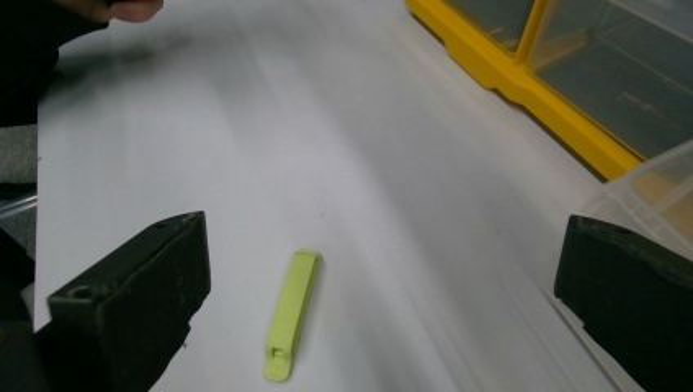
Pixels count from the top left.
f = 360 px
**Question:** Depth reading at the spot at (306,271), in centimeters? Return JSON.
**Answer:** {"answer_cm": 19.3}

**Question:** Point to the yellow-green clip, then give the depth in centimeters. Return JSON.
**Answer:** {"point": [291, 312], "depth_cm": 18.2}

